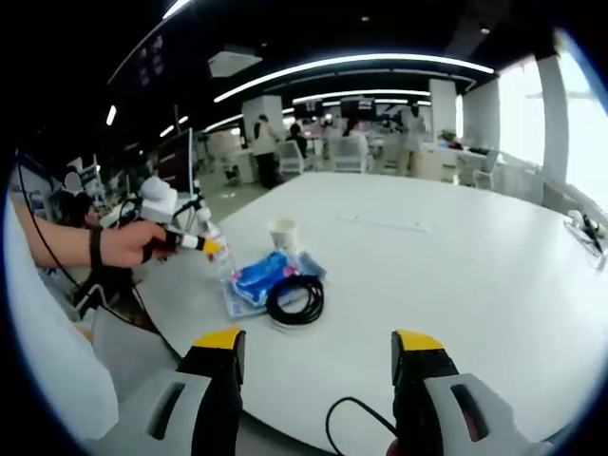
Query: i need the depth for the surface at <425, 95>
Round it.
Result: I'd estimate 3.95 m.
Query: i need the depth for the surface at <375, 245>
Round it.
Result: I'd estimate 0.50 m.
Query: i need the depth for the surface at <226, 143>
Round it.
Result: I'd estimate 4.63 m.
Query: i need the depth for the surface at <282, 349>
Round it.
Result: I'd estimate 0.29 m.
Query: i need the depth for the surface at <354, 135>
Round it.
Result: I'd estimate 2.48 m.
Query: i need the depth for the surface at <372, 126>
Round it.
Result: I'd estimate 2.86 m.
